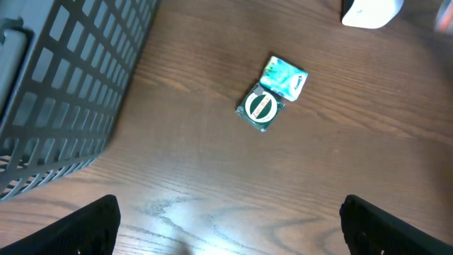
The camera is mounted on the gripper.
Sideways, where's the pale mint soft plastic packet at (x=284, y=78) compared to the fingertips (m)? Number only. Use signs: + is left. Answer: -0.097
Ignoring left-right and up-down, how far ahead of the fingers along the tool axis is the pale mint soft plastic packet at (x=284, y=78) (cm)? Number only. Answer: 32.7
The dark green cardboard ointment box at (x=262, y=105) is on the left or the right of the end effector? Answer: right
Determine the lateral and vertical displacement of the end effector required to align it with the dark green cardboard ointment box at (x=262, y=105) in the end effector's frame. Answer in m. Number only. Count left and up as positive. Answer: -0.059, -0.070
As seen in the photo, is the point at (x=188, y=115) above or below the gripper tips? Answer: above
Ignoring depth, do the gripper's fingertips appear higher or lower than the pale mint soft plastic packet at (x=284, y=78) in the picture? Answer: lower
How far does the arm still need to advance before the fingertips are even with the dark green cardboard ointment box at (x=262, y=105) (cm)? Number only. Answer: 30.6
